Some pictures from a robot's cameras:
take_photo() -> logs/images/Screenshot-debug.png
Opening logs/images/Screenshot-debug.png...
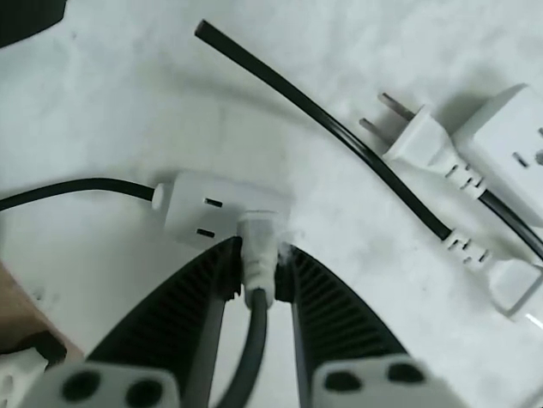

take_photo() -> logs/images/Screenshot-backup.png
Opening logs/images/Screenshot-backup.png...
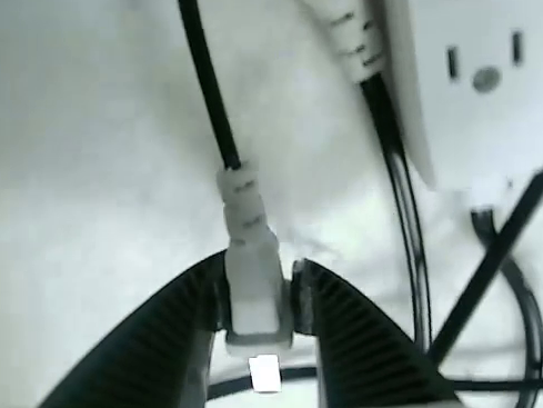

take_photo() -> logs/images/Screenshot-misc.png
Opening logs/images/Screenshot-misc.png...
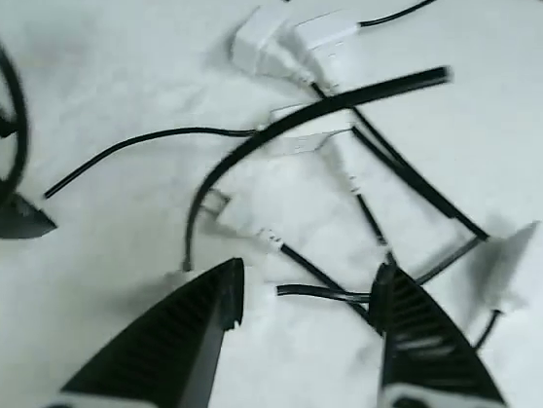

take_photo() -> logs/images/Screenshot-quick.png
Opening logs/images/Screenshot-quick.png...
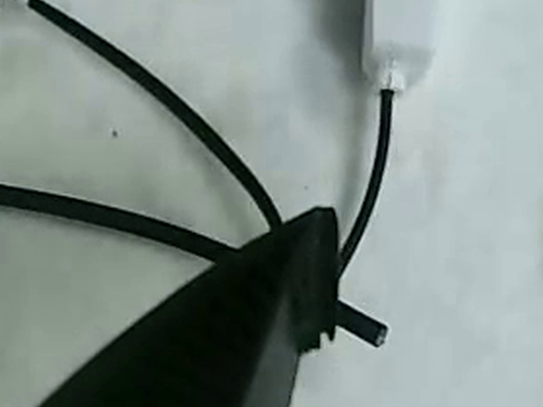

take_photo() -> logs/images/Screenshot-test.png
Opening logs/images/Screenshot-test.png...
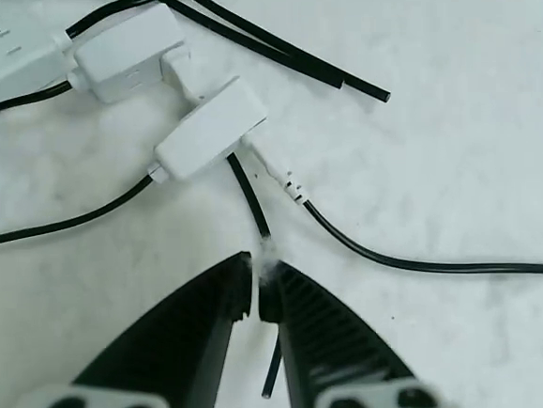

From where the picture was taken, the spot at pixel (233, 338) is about 18.0cm away.
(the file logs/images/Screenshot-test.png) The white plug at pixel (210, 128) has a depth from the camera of 17.5cm.
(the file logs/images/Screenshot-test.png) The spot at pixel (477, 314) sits 18.6cm from the camera.
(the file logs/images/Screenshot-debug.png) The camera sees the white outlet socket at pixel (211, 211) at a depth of 15.9cm.
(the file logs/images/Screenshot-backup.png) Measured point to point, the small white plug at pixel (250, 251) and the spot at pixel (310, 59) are 4.7cm apart.
